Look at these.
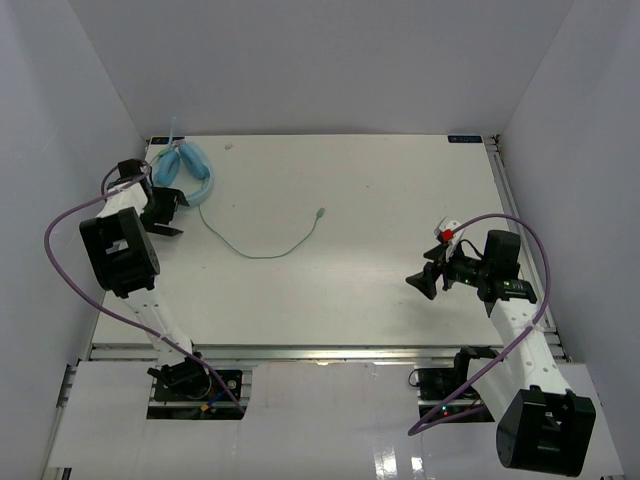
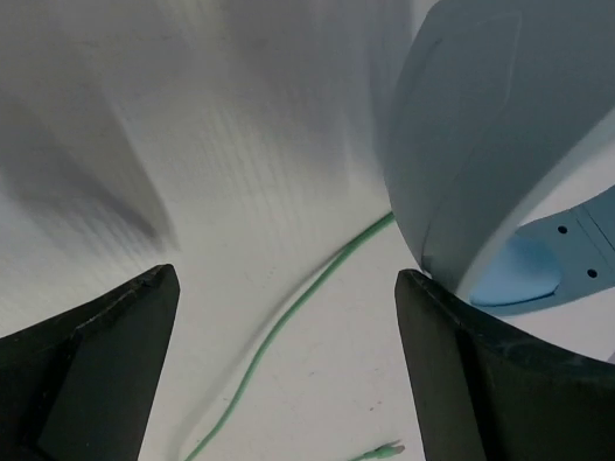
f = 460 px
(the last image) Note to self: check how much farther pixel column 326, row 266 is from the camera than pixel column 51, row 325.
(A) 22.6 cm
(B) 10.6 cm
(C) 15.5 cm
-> B
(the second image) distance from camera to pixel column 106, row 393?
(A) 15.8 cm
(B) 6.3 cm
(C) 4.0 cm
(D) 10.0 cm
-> D
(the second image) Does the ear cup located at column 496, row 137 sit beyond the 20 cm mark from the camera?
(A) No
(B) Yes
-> A
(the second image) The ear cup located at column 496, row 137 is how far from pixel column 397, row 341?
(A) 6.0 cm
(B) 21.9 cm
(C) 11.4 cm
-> B
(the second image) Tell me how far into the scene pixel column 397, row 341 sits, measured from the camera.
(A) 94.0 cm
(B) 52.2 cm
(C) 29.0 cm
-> C
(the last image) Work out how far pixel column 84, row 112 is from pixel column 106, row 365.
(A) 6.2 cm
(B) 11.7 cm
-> A
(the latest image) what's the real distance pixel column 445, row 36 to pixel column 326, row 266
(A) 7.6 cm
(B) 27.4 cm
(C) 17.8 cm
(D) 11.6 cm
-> D
